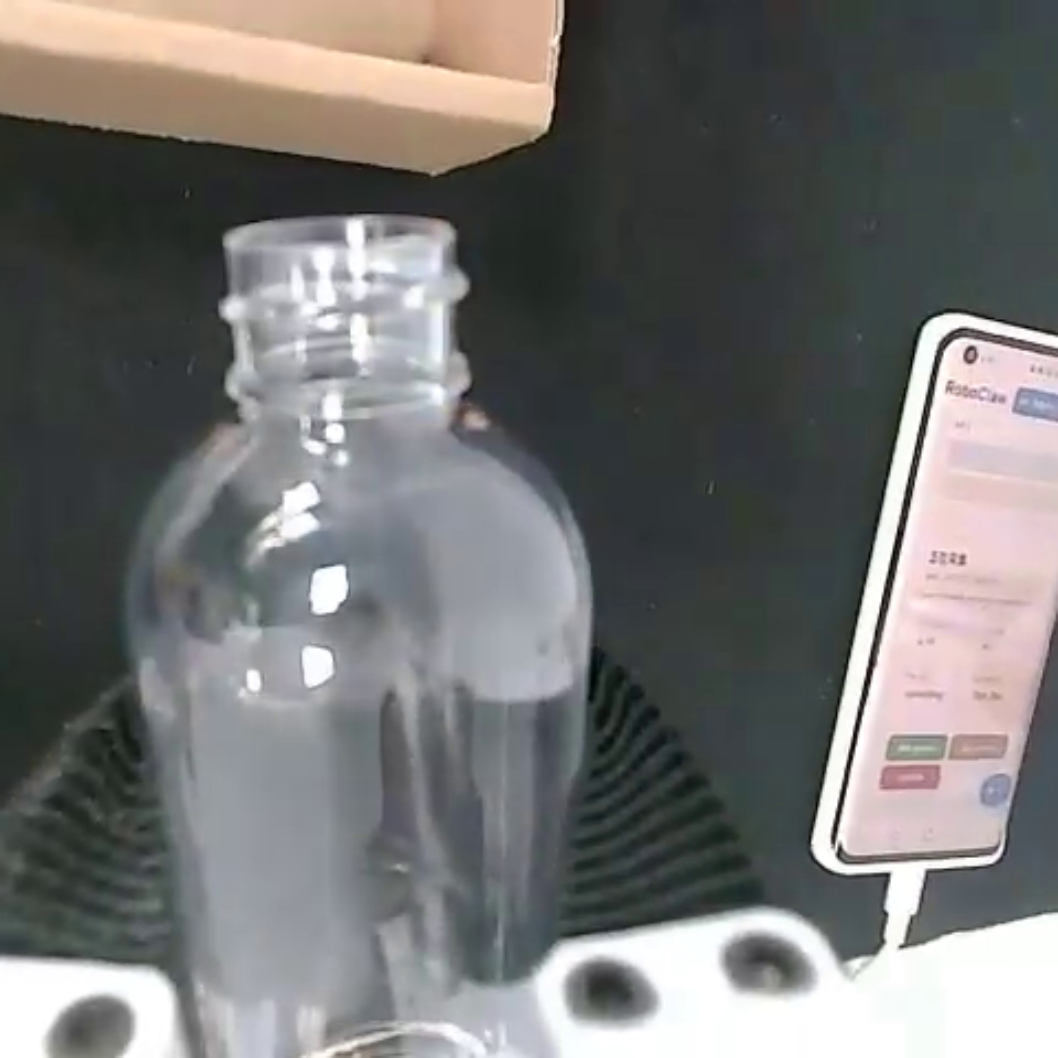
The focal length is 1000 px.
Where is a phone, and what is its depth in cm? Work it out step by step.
Position in the image: (968, 598)
Edges: (897, 869), (1024, 328)
Size in pixels = √((1024 − 897)² + (869 − 328)²) = 556 px
True size ≈ 16.0 cm
Distance = focal length × true size / size in pixels = 1000 × 16.0 / 556 = 28.8 cm
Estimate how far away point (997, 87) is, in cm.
26.2
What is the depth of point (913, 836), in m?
0.297
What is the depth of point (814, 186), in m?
0.248
